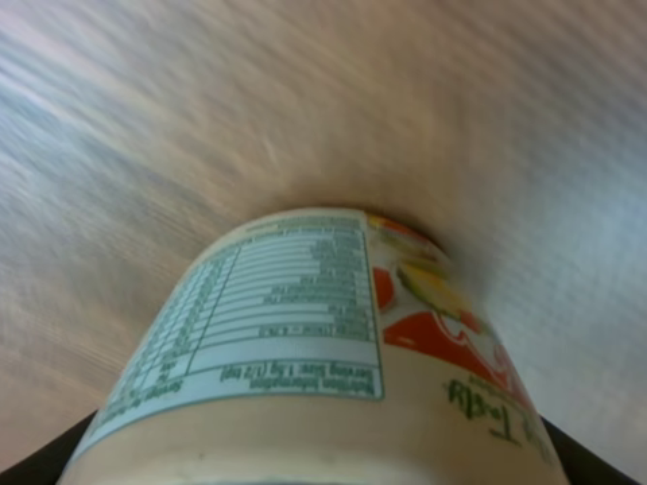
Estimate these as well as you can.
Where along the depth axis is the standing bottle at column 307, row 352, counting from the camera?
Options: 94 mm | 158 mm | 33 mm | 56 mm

56 mm

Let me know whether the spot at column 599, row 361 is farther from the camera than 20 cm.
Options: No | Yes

No

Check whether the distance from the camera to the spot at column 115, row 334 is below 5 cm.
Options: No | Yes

No

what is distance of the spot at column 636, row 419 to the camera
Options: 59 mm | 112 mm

112 mm

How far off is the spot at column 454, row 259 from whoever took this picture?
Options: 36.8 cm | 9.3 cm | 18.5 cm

9.3 cm

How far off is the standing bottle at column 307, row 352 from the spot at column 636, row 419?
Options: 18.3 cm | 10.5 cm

10.5 cm

